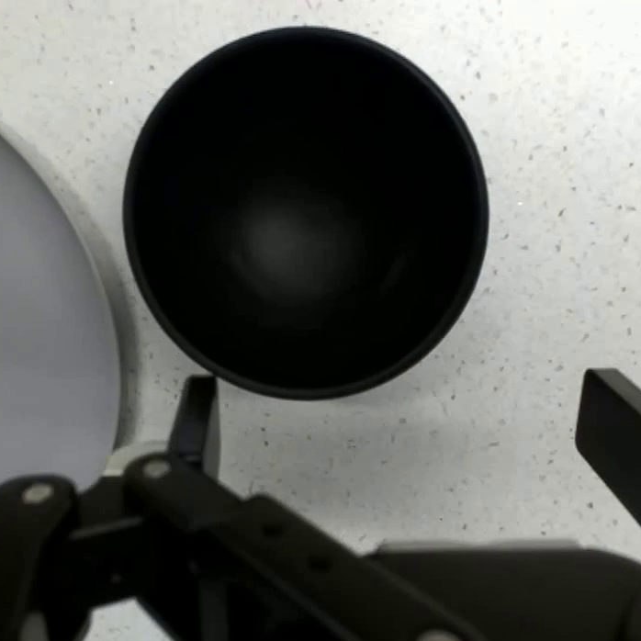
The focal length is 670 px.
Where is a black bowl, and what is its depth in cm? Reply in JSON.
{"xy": [306, 194], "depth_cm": 27.7}
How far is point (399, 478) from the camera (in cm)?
29.8
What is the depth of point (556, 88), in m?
0.253
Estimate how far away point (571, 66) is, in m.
0.250
